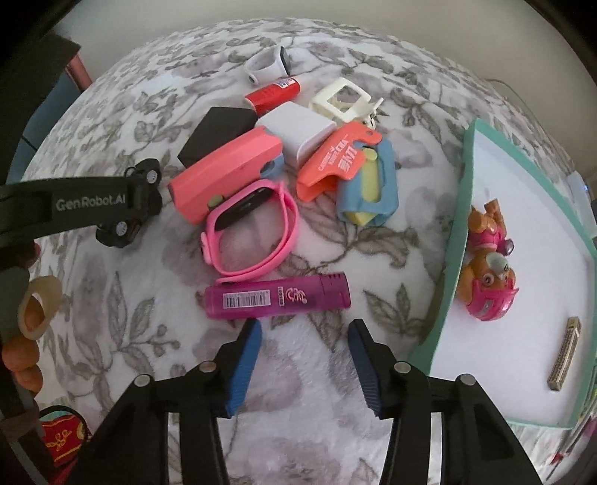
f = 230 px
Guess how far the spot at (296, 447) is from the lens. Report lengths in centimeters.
I'd say 10.4 cm.
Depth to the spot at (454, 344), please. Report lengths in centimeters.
Estimated at 11.7 cm.
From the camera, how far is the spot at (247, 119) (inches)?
About 5.2 in from the camera.
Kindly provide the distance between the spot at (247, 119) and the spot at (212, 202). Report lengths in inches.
I get 2.6 in.
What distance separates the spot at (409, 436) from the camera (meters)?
Roughly 0.044 m.
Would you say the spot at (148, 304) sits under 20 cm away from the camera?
yes
